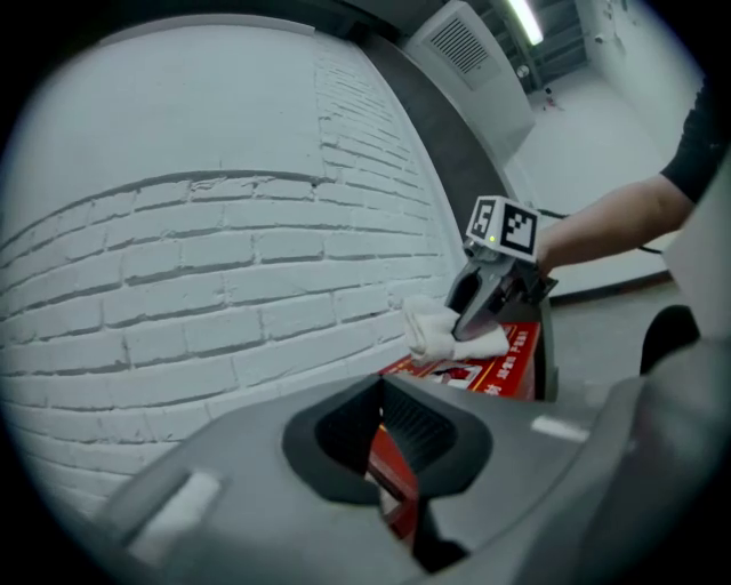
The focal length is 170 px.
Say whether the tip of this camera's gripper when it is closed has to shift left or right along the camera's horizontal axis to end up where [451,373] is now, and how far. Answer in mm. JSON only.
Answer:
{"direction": "right", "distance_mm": 103}

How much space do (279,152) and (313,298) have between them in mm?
328

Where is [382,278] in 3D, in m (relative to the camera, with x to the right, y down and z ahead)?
(0.025, -0.027, 0.384)

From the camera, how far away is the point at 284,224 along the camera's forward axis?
0.939 ft

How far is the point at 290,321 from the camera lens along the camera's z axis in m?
0.268

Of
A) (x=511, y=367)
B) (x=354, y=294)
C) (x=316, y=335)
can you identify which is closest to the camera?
(x=511, y=367)

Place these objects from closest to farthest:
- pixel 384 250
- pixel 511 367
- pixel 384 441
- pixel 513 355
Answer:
pixel 384 441 < pixel 511 367 < pixel 513 355 < pixel 384 250

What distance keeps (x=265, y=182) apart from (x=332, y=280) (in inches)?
9.43

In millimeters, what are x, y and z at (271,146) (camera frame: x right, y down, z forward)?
(-217, -313, 278)

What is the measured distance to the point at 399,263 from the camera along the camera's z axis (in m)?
0.422

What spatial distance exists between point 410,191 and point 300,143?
1.161 feet

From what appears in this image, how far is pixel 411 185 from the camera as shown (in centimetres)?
52.2

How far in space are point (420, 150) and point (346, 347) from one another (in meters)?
0.783

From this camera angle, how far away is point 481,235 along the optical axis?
191 mm

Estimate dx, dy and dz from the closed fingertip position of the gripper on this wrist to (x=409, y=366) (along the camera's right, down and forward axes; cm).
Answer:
(5.4, 7.0, 15.1)

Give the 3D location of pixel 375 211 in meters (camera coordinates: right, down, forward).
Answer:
(0.011, -0.198, 0.410)

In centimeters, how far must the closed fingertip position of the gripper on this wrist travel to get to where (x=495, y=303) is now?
17.1

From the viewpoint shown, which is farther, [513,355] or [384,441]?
[513,355]

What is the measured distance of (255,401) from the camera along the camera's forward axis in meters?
0.212

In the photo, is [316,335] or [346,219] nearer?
[316,335]

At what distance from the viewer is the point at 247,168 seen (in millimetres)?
250

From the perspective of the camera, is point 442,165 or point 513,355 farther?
point 442,165

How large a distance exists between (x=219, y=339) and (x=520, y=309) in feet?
2.321

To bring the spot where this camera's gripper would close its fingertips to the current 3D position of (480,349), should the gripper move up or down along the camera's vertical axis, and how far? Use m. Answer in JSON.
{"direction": "down", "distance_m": 0.025}

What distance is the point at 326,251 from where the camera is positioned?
1.057ft

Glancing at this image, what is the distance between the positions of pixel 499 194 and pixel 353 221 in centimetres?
46.1

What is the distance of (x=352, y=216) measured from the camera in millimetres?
370
